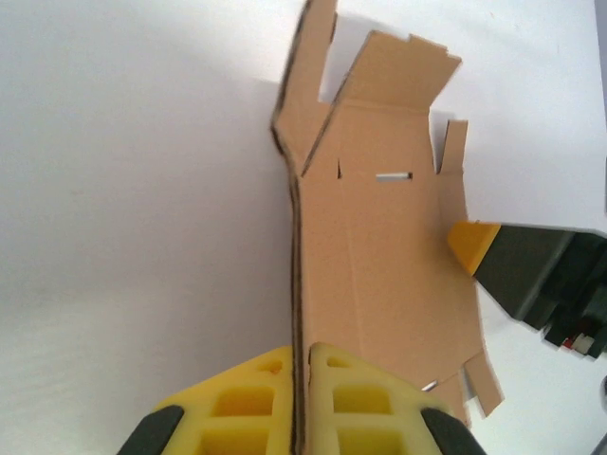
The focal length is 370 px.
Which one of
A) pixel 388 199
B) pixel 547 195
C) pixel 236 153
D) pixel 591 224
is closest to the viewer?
pixel 236 153

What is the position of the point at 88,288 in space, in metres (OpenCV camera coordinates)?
(-0.079, 0.023, 0.137)

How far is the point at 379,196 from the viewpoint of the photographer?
0.227m

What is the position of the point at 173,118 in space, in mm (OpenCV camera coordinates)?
(-54, -47, 159)

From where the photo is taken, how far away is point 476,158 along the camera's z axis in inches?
11.97

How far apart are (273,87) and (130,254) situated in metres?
0.107

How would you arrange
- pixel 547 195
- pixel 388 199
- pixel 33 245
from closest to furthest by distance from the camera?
pixel 33 245, pixel 388 199, pixel 547 195

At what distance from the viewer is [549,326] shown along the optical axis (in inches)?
8.57

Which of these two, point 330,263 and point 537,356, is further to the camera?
point 537,356

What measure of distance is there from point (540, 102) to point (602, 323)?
27.2 centimetres

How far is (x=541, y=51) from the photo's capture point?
0.393m

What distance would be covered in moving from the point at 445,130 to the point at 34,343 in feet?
0.905

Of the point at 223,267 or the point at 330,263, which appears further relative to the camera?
the point at 330,263

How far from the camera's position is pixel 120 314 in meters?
0.143

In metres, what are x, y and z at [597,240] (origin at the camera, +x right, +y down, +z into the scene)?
(0.162, 0.007, 0.200)

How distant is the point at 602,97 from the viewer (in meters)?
0.511

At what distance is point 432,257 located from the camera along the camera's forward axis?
0.253m

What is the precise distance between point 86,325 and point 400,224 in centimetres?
17.9

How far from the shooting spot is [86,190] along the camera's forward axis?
0.454 feet

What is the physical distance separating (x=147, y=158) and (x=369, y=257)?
0.426ft

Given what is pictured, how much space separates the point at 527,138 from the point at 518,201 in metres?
0.069

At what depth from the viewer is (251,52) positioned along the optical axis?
18.3 centimetres

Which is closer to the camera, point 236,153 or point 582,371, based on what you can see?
point 236,153
